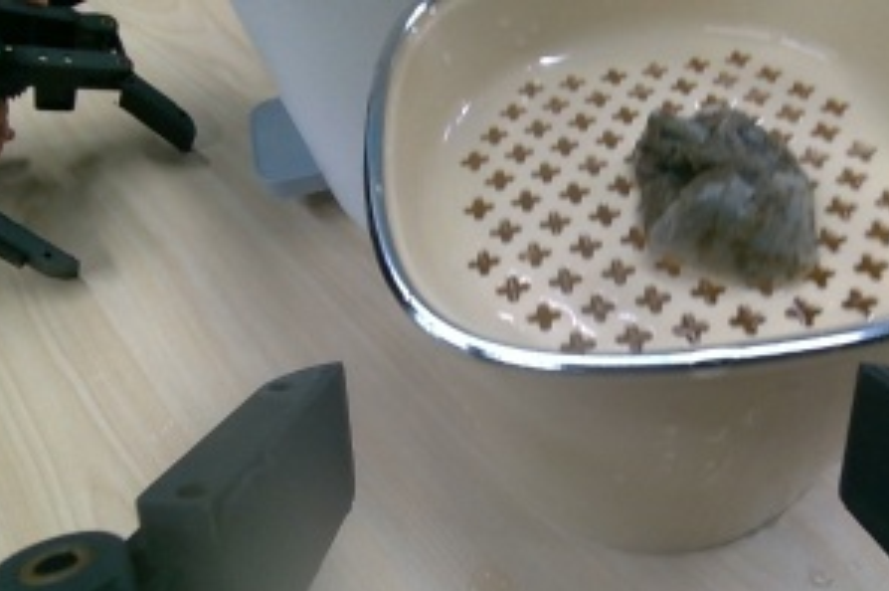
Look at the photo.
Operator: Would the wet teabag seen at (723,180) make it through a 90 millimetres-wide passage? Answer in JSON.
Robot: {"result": true}
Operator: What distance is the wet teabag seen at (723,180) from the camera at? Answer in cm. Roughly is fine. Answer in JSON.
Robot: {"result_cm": 15}
